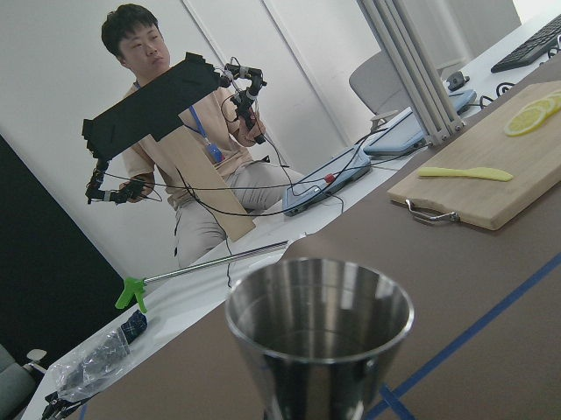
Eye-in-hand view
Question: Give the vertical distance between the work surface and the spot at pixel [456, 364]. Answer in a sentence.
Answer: It's 0.0 cm up.

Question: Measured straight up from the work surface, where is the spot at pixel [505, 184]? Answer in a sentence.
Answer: It's 1.7 cm up.

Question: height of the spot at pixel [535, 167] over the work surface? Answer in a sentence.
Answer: Its height is 1.8 cm.

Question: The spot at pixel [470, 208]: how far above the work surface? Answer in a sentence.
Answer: Its height is 1.8 cm.

